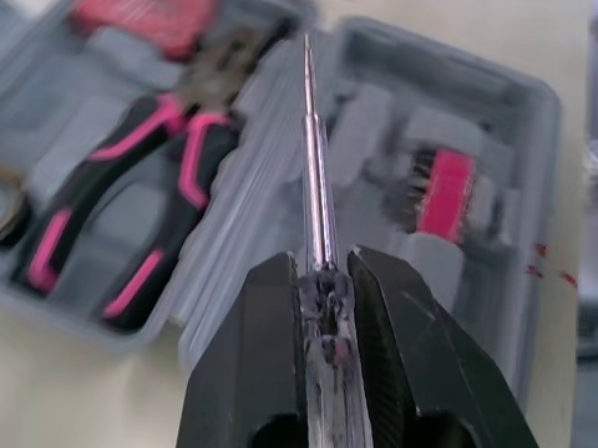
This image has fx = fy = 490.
(1) Checking: how far is the thin screwdriver near column 313, row 163 from my camera right now?
Solution: 0.113 metres or so.
(2) If I'm looking through this camera, how far away is the spot at pixel column 123, row 271?
Solution: The camera is 0.176 metres from the spot at pixel column 123, row 271.
(3) Which sits in front relative to the camera, the spot at pixel column 194, row 72 or the spot at pixel column 312, row 309?
Solution: The spot at pixel column 312, row 309 is the nearer one.
(4) What's the distance to the spot at pixel column 444, row 23 from the camera position?
Solution: It's 0.275 metres away.
